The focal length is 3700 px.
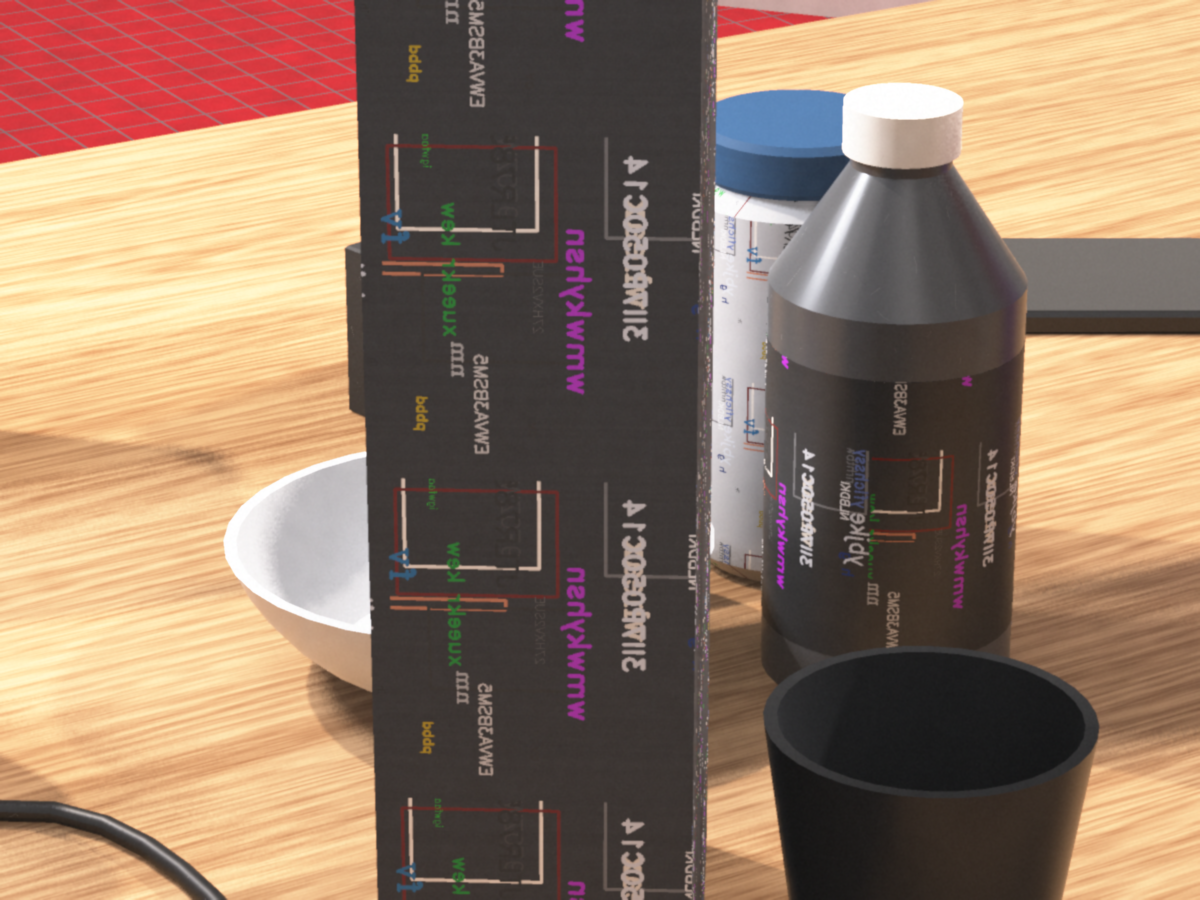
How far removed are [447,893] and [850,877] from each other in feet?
0.406

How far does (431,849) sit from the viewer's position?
68.4 cm

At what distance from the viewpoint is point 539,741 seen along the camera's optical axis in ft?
2.211

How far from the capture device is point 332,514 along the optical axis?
102.1 cm

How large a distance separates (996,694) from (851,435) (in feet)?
0.424

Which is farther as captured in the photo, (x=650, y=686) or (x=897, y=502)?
(x=897, y=502)

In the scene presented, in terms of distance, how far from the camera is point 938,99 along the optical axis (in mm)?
936

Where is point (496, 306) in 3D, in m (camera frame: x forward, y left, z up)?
(0.642, 0.018, 0.025)

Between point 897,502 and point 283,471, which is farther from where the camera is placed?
point 283,471

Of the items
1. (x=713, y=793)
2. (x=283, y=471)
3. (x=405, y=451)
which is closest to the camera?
(x=405, y=451)

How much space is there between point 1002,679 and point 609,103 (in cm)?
24.1

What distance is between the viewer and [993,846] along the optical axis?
0.771 m

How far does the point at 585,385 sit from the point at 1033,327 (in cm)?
58.9

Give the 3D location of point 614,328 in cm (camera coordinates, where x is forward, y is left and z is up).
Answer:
(64.2, -0.3, 2.1)

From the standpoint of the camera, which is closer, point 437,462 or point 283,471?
point 437,462

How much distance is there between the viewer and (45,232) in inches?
51.65

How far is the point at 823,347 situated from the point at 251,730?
0.178 m

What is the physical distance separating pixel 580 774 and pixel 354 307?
1.577 ft

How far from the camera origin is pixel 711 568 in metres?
1.049

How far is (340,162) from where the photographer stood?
54.50 inches

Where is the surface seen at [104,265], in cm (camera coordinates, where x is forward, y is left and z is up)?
(128.0, 17.1, 6.4)

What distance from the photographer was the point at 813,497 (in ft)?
3.114

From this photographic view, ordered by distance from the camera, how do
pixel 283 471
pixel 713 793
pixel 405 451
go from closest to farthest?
pixel 405 451, pixel 713 793, pixel 283 471
